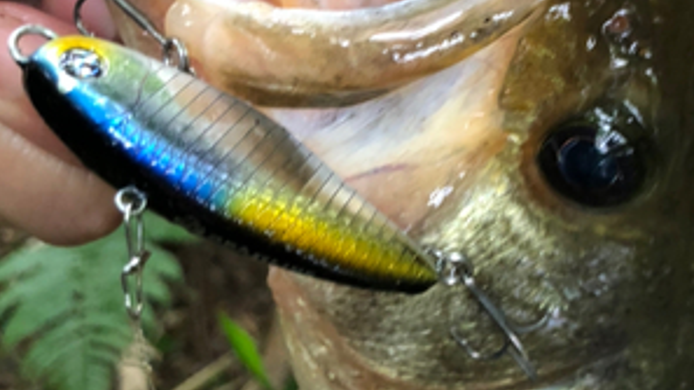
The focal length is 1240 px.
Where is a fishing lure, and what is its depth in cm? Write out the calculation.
Position in the image: (225, 169)
Edge pixels: (10, 38), (533, 370)
Size in the image = sqrt((533 - 10)**2 + (370 - 38)**2) = 619 px
Physical size ~ 9.0 cm
Distance = focal length * physical size / size in the image = 1240 * 9.0 / 619 = 18.0 cm
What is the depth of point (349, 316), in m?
0.239
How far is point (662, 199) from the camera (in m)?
0.235
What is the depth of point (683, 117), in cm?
23.2
